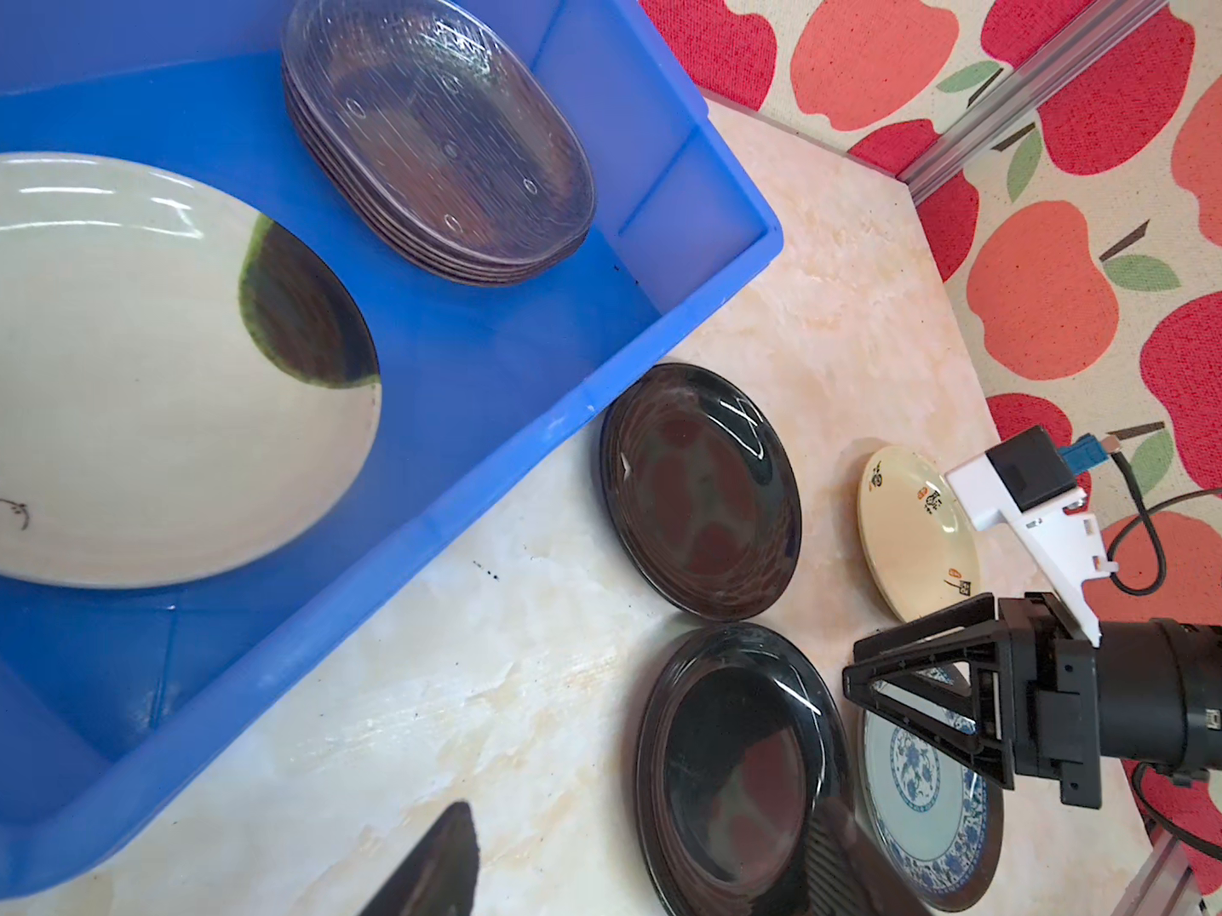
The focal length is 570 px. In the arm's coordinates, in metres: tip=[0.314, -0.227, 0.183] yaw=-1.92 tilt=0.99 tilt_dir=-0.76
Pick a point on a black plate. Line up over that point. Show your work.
Black plate: at (740, 750)
Spot straight below the gripper: (413, 793)
Offset right in the image ≈ 0.168 m
Offset up in the image ≈ 0.015 m
Image right, in the arm's axes = (cos(yaw), sin(yaw)) = (cos(-1.92), sin(-1.92)) = (-0.342, -0.940)
Image up, in the arm's axes = (-sin(yaw), cos(yaw)) = (0.940, -0.342)
Move = offset right × image right + offset up × image up = 0.168 × (-0.342, -0.940) + 0.015 × (0.940, -0.342) = (-0.043, -0.163) m
Target = tip + move = (0.314, -0.227) + (-0.043, -0.163) = (0.271, -0.390) m
Length of the move = √((-0.043)² + (-0.163)²) = 0.169 m
Lined up before moving (within 0.02 m)? 0.169 ≥ 0.02, so no
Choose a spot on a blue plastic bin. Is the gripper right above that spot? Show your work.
Blue plastic bin: at (37, 707)
Spot straight below the gripper: (413, 793)
Offset right in the image ≈ -0.116 m
Offset up in the image ≈ 0.025 m
Image right, in the arm's axes = (cos(yaw), sin(yaw)) = (cos(-1.92), sin(-1.92)) = (-0.342, -0.940)
Image up, in the arm's axes = (-sin(yaw), cos(yaw)) = (0.940, -0.342)
Move = offset right × image right + offset up × image up = -0.116 × (-0.342, -0.940) + 0.025 × (0.940, -0.342) = (0.063, 0.100) m
Target = tip + move = (0.314, -0.227) + (0.063, 0.100) = (0.377, -0.127) m
Length of the move = √(0.063² + 0.100²) = 0.118 m
Lined up (within 0.02 m)? 0.118 ≥ 0.02, so no
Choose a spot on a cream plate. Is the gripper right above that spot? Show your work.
Cream plate: at (910, 516)
Spot straight below the gripper: (413, 793)
Offset right in the image ≈ 0.368 m
Offset up in the image ≈ 0.186 m
Image right, in the arm's axes = (cos(yaw), sin(yaw)) = (cos(-1.92), sin(-1.92)) = (-0.342, -0.940)
Image up, in the arm's axes = (-sin(yaw), cos(yaw)) = (0.940, -0.342)
Move = offset right × image right + offset up × image up = 0.368 × (-0.342, -0.940) + 0.186 × (0.940, -0.342) = (0.049, -0.410) m
Target = tip + move = (0.314, -0.227) + (0.049, -0.410) = (0.363, -0.637) m
Length of the move = √(0.049² + (-0.410)²) = 0.413 m
Lined up (within 0.02 m)? 0.413 ≥ 0.02, so no
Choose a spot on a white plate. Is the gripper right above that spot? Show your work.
White plate: at (110, 370)
Spot straight below the gripper: (413, 793)
Offset right in the image ≈ -0.126 m
Offset up in the image ≈ 0.131 m
Image right, in the arm's axes = (cos(yaw), sin(yaw)) = (cos(-1.92), sin(-1.92)) = (-0.342, -0.940)
Image up, in the arm's axes = (-sin(yaw), cos(yaw)) = (0.940, -0.342)
Move = offset right × image right + offset up × image up = -0.126 × (-0.342, -0.940) + 0.131 × (0.940, -0.342) = (0.166, 0.074) m
Target = tip + move = (0.314, -0.227) + (0.166, 0.074) = (0.480, -0.153) m
Length of the move = √(0.166² + 0.074²) = 0.182 m
Lined up (within 0.02 m)? 0.182 ≥ 0.02, so no
